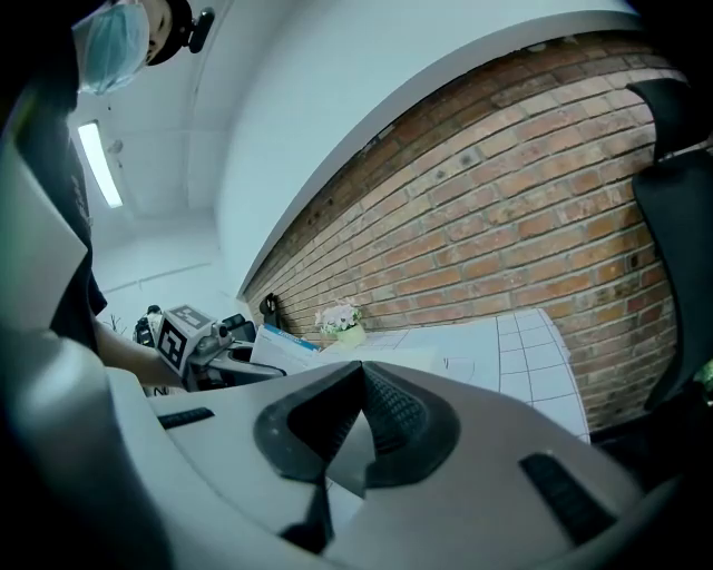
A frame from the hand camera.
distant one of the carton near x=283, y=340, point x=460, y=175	Point x=460, y=175
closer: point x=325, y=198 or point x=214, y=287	Point x=325, y=198
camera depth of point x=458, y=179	39.5 cm
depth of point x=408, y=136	43.6 cm
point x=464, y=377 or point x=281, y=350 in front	Point x=281, y=350
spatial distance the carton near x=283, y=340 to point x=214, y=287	303.7 cm
